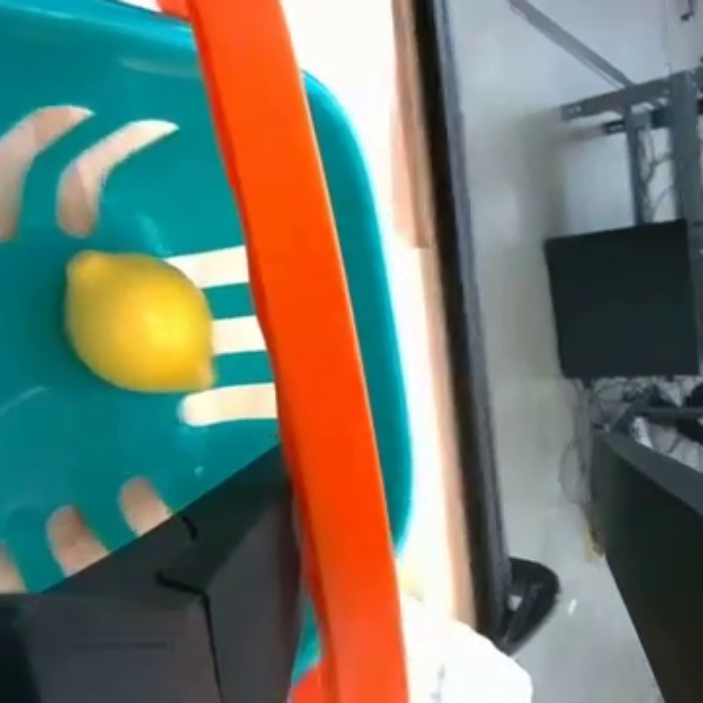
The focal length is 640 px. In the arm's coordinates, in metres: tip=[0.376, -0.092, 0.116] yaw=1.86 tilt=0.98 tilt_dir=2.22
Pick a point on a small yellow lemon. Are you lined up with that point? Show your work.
Small yellow lemon: at (137, 321)
Where the gripper would land if lowered vertically: (30, 387)
Error right in the picture ≈ 0.012 m
Error up in the picture ≈ 0.022 m
Picture right, in the arm's axes = (cos(yaw), sin(yaw)) = (cos(1.86), sin(1.86)) = (-0.285, 0.958)
Picture up, in the arm's axes = (-sin(yaw), cos(yaw)) = (-0.958, -0.285)
Move = error right × picture right + error up × picture up = 0.012 × (-0.285, 0.958) + 0.022 × (-0.958, -0.285) = (-0.024, 0.005) m
Goal = tip + move = (0.376, -0.092) + (-0.024, 0.005) = (0.352, -0.087) m
Distance to move = √((-0.024)² + 0.005²) = 0.025 m
Lined up (within 0.02 m)? 0.025 ≥ 0.02, so no
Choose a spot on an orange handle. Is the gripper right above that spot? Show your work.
Orange handle: at (303, 334)
Where the gripper would land if lowered vertically: (30, 387)
Error right in the picture ≈ -0.038 m (measured in the arm's xy plane; from this camera angle, the point appears right of the landing spot)
Error up in the picture ≈ 0.022 m
Picture right, in the arm's axes = (cos(yaw), sin(yaw)) = (cos(1.86), sin(1.86)) = (-0.285, 0.958)
Picture up, in the arm's axes = (-sin(yaw), cos(yaw)) = (-0.958, -0.285)
Move = error right × picture right + error up × picture up = -0.038 × (-0.285, 0.958) + 0.022 × (-0.958, -0.285) = (-0.010, -0.043) m
Goal = tip + move = (0.376, -0.092) + (-0.010, -0.043) = (0.366, -0.135) m
Distance to move = √((-0.010)² + (-0.043)²) = 0.044 m
Lined up (within 0.02 m)? 0.044 ≥ 0.02, so no
